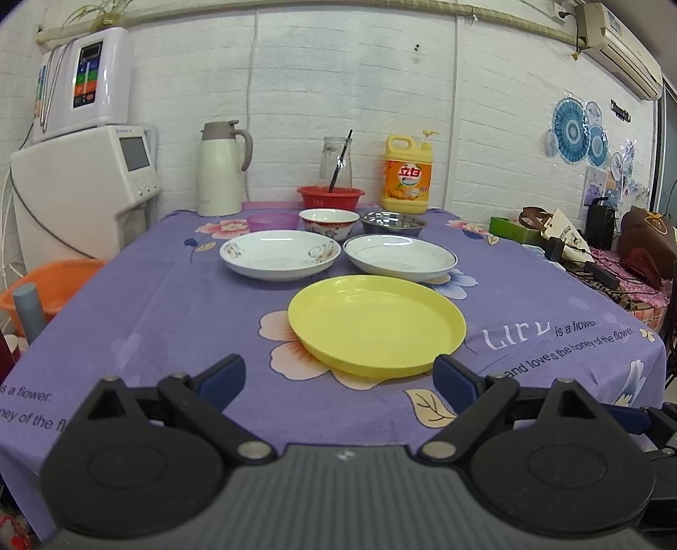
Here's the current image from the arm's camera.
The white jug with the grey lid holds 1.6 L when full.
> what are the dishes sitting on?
a table with a purple floral cloth
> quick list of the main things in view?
plates, bowls, white jug, glass jar, yellow-orange pump bottle, white machines, orange basin, wall air conditioner
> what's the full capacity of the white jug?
1.6 L
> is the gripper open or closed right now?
open
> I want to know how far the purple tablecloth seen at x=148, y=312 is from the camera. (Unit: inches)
around 12.4 in
